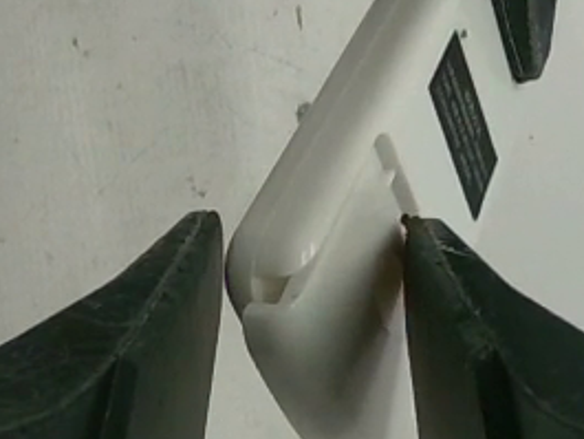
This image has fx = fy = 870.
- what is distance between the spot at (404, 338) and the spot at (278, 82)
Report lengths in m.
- 0.285 meters
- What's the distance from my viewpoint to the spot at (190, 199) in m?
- 0.380 meters
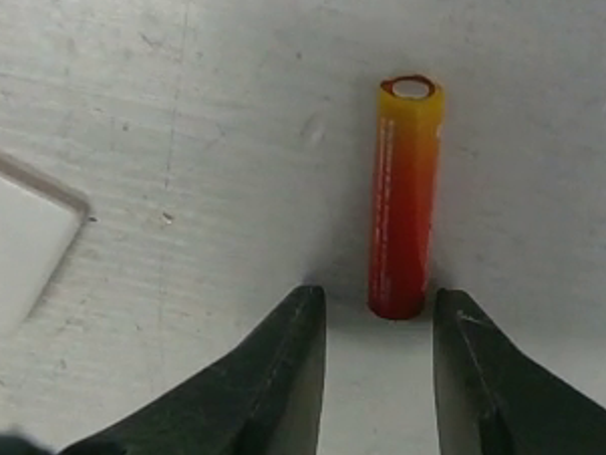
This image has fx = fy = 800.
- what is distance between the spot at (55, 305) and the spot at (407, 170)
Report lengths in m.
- 0.073 meters
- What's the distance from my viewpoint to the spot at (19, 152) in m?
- 0.136 meters
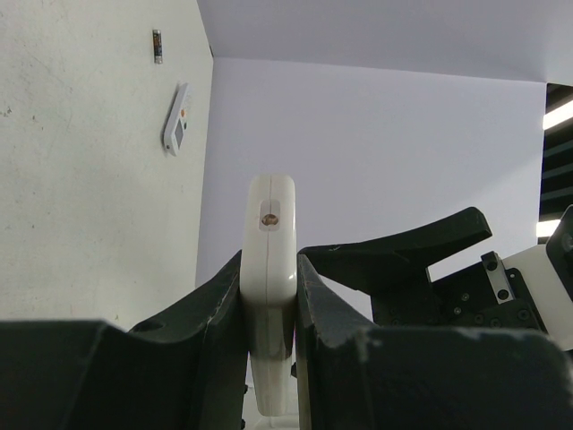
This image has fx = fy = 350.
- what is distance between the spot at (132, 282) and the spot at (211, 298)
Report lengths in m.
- 0.412 meters
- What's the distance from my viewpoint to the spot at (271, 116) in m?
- 0.933 meters
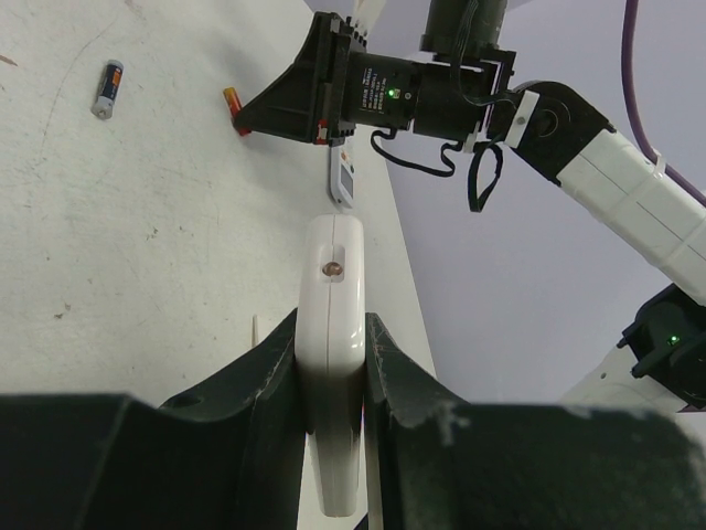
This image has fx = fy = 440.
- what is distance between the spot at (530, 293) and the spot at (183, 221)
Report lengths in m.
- 0.667 meters
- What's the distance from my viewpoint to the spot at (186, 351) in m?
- 0.276 meters
